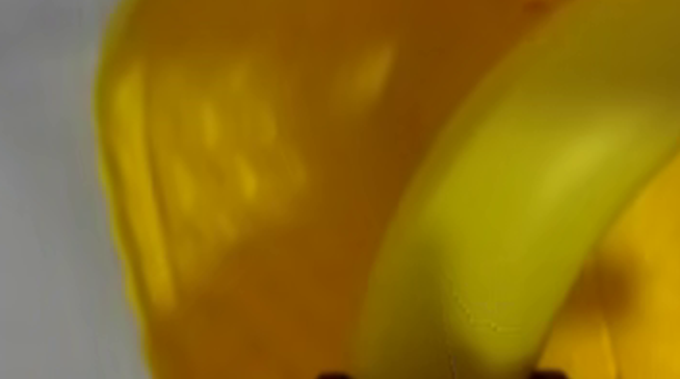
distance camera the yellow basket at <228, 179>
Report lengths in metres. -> 0.218 metres
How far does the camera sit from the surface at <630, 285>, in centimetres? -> 23.7 centimetres
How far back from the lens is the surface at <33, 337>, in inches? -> 14.0 inches
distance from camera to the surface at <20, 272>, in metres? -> 0.358 metres
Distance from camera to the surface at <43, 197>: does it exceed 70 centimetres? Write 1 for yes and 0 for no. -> 0
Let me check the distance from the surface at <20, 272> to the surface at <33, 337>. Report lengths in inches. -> 1.3 inches
